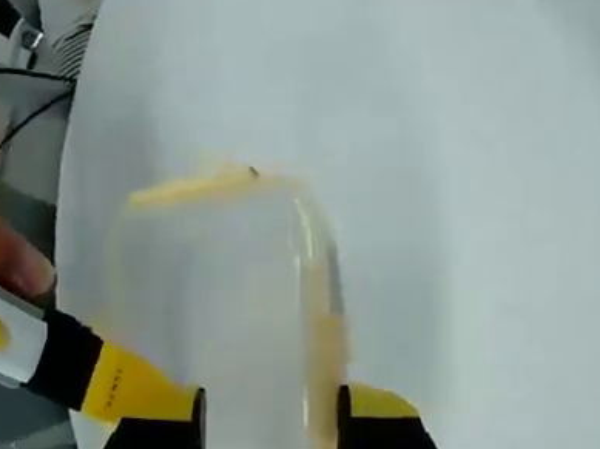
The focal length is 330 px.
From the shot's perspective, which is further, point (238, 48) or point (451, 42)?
point (238, 48)

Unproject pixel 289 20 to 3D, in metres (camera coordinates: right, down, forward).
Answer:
(-0.004, -0.164, 0.227)

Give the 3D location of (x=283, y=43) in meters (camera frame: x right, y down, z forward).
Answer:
(-0.009, -0.138, 0.223)

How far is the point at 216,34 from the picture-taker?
9.41 inches

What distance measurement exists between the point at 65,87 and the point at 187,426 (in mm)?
369

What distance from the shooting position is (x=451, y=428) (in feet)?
0.51

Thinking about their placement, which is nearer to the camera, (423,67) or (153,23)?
(423,67)

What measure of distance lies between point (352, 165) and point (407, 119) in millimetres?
49

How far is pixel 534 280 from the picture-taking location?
0.16m

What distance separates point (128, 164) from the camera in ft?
0.77

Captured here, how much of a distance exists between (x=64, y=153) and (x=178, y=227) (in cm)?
17.3

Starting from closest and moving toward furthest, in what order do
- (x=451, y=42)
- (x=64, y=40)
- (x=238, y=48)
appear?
(x=451, y=42) → (x=238, y=48) → (x=64, y=40)

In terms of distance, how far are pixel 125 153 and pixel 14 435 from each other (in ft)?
0.96

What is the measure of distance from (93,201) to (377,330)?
240 mm

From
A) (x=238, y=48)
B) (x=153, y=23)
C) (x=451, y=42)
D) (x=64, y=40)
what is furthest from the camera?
(x=64, y=40)

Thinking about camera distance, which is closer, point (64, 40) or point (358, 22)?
point (358, 22)

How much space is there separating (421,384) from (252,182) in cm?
16.2

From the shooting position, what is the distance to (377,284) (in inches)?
7.11

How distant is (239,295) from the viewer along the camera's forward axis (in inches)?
7.69

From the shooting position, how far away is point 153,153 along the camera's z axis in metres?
0.23

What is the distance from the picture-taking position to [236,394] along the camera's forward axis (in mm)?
184

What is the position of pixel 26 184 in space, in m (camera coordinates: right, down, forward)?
(-0.271, -0.047, 0.242)

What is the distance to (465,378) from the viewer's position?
0.16 meters
